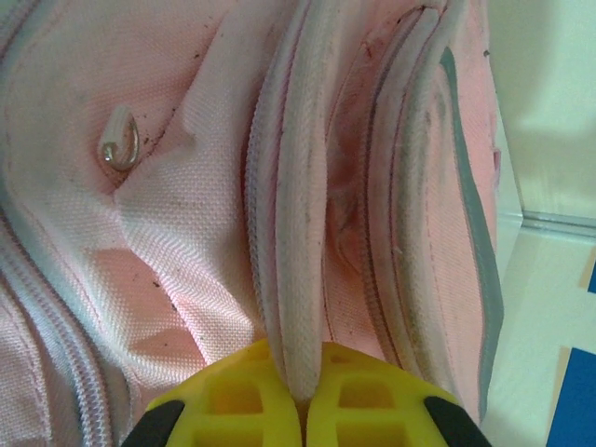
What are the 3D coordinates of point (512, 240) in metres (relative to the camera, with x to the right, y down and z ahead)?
(0.429, 0.039, 0.730)

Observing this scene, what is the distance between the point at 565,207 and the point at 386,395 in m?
0.818

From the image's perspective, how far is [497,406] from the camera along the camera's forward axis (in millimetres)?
669

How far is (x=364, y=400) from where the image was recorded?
0.236 feet

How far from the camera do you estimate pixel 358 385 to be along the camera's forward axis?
0.071 metres

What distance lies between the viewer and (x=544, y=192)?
697 mm

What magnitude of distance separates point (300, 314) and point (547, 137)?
66.7 cm

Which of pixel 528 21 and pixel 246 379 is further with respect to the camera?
pixel 528 21

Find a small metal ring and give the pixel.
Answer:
(120, 145)

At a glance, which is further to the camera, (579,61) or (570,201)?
(570,201)

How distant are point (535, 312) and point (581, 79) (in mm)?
444

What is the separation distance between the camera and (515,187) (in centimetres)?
67.5

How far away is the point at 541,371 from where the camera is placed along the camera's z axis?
0.662 m

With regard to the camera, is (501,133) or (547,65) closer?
(547,65)

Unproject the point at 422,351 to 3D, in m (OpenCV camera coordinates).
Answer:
(0.032, 0.034, 0.095)

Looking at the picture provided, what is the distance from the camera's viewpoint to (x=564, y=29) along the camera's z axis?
43.4 cm

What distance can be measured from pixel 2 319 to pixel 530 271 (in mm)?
870

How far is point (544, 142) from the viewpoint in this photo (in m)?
0.593
